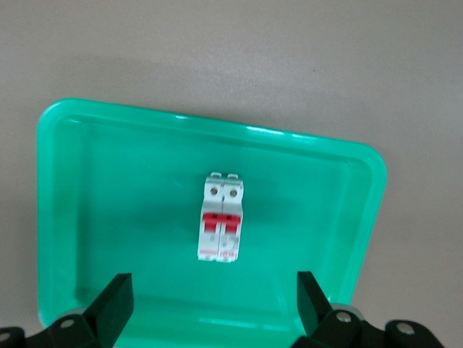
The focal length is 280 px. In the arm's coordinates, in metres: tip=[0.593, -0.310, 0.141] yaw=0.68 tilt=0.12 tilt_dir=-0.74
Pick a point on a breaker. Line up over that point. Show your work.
Breaker: pixel (221, 217)
Going straight down, the gripper lands at: (217, 227)
Offset right in the picture ≈ 0.003 m
Offset up in the picture ≈ 0.008 m
Picture right, in the arm's axes = (cos(yaw), sin(yaw)) = (cos(0.68), sin(0.68)) = (0.778, 0.629)
Picture up, in the arm's axes = (-sin(yaw), cos(yaw)) = (-0.629, 0.778)
Move = offset right · picture right + offset up · picture up = 0.003 · (0.778, 0.629) + 0.008 · (-0.629, 0.778) = (-0.003, 0.008) m
Goal = tip + move = (0.593, -0.310) + (-0.003, 0.008) = (0.590, -0.302) m
Distance to move = √((-0.003)² + 0.008²) = 0.009 m
Lined up to begin with (within 0.02 m)? 0.009 < 0.02, so yes
